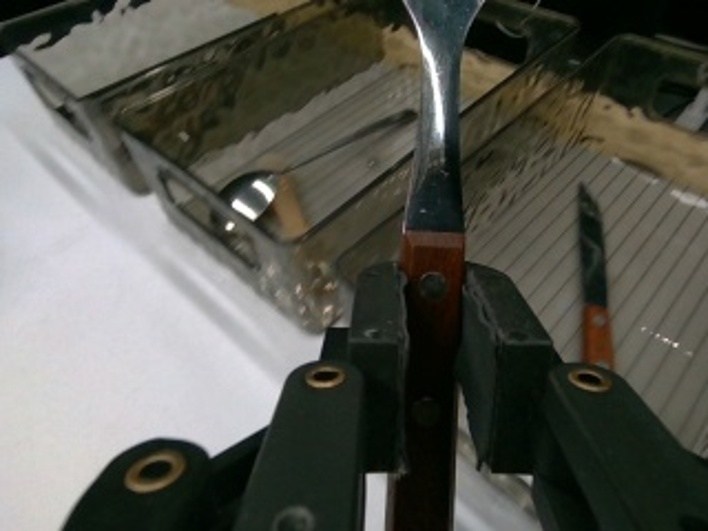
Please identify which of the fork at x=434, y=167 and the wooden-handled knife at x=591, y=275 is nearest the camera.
the fork
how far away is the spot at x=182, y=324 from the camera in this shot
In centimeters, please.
~27.6 centimeters
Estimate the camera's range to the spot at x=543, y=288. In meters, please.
~0.266 meters
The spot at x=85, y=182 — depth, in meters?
~0.366 meters
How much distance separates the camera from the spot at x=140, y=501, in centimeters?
~5.3 centimeters
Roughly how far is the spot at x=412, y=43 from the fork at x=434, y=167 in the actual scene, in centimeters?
~36.9 centimeters
